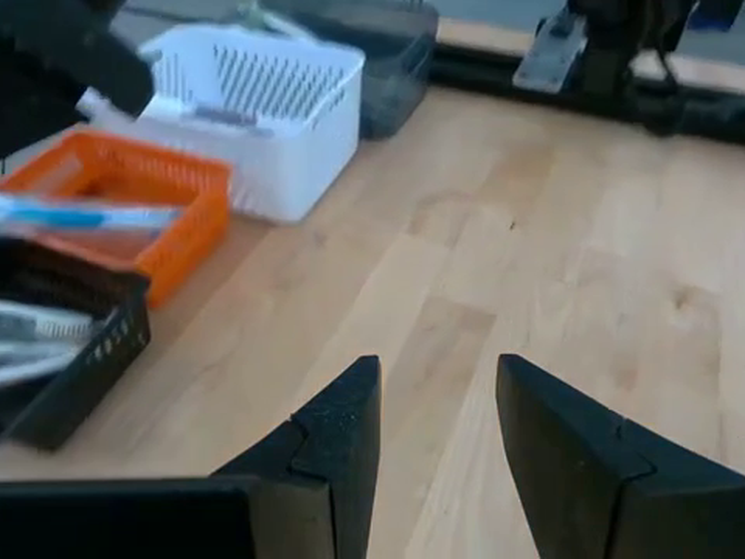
Question: Project the fingertip-to-orange bin @ (x=138, y=179) vector onto the approach axis: how long is it in centimeters?
Answer: 31.4cm

Question: How long is a straight line from the fingertips to the black bin @ (x=61, y=365) in centimeters?
Answer: 26.1cm

Question: how much to nudge the hand left or right for the orange bin @ (x=138, y=179)
(Unit: centimeters)
Answer: 21.5cm to the left

